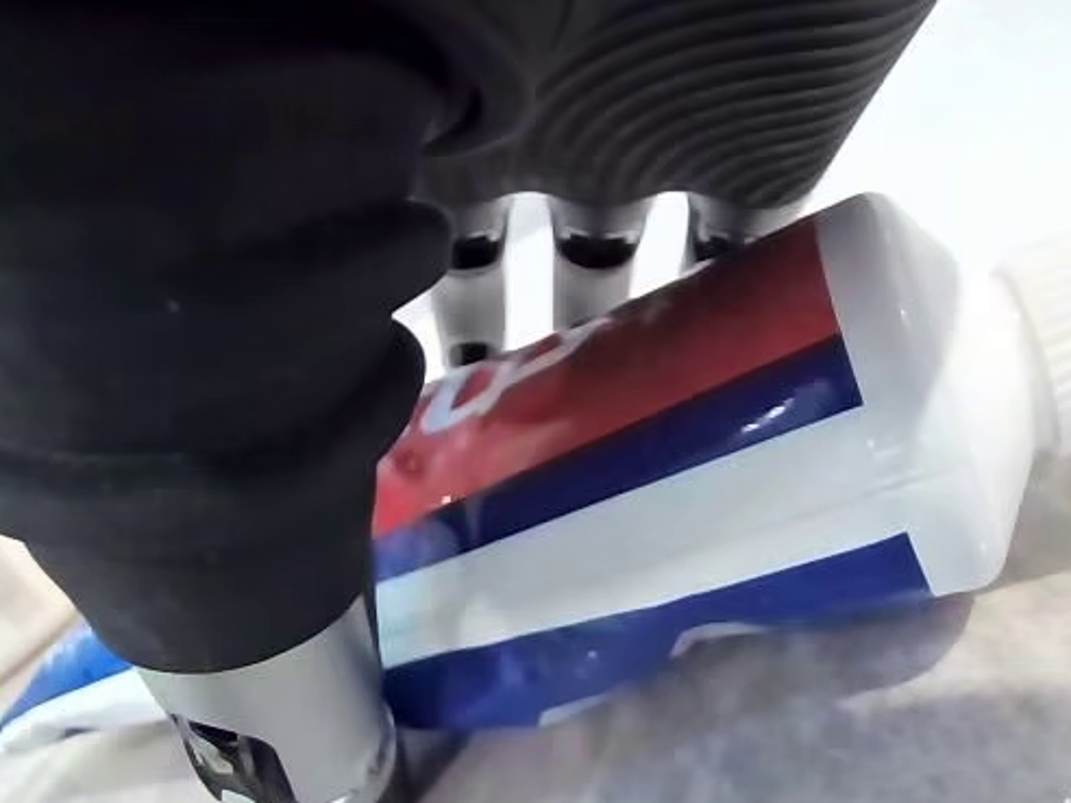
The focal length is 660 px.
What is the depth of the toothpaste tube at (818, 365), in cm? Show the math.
Physical span ≈ 5.4 cm
Edge pixels: (778, 234), (892, 604)
Span in the image = √((892 - 778)² + (604 - 234)²) = 387 px
Distance = focal length × physical span / span in the image = 660 × 5.4 / 387 = 9.2 cm
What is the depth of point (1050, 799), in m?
0.078
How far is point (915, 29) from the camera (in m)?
0.078
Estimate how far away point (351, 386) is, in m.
0.063
